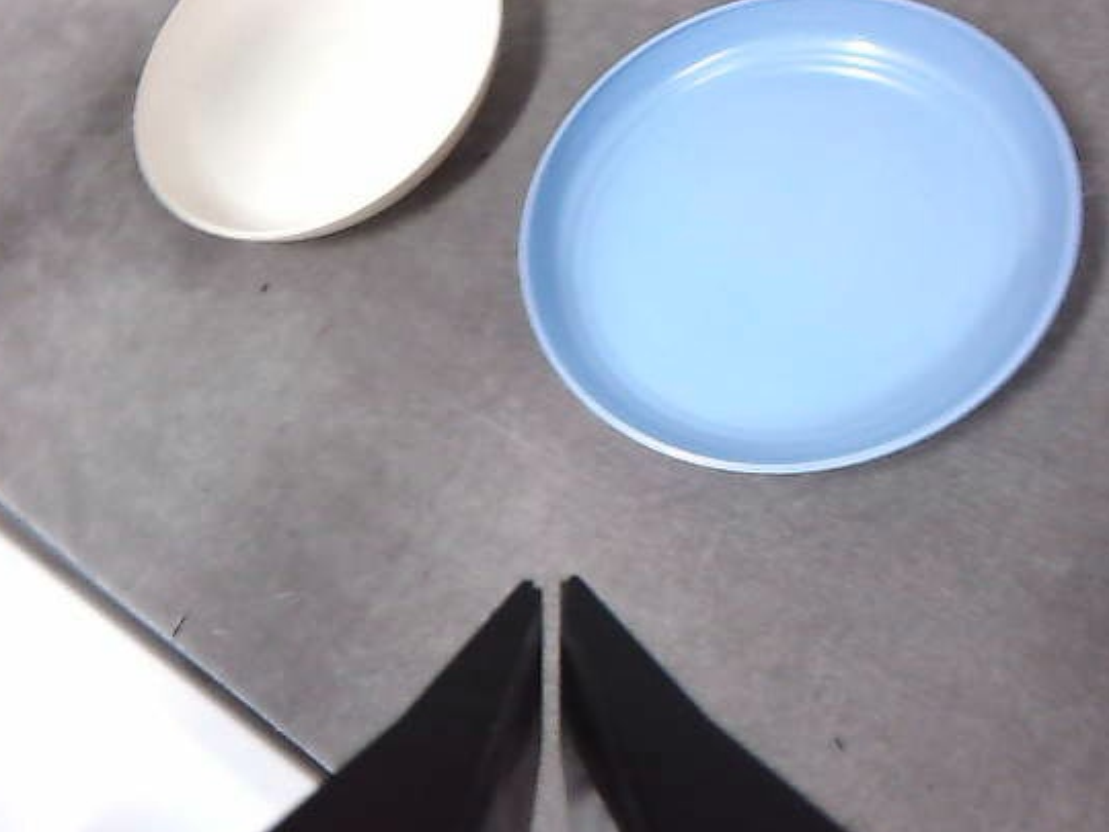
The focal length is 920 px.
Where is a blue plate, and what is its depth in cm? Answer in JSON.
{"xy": [801, 229], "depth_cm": 36.3}
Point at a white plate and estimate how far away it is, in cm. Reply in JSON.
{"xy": [321, 66], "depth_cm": 47.2}
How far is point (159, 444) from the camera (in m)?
0.430
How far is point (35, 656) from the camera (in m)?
0.409
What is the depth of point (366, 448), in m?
0.394
